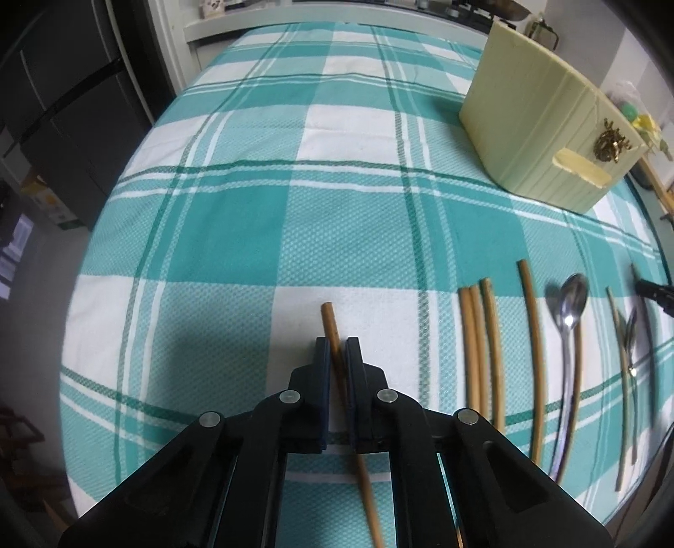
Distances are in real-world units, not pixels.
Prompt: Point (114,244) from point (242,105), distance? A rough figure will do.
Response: About 177 mm apart.

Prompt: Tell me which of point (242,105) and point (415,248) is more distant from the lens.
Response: Probably point (242,105).

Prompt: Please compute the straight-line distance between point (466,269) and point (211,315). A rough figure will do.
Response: It comes to 151 mm.

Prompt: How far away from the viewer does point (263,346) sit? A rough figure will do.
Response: Looks like 125 mm.

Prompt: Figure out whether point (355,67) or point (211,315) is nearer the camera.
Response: Point (211,315) is closer.

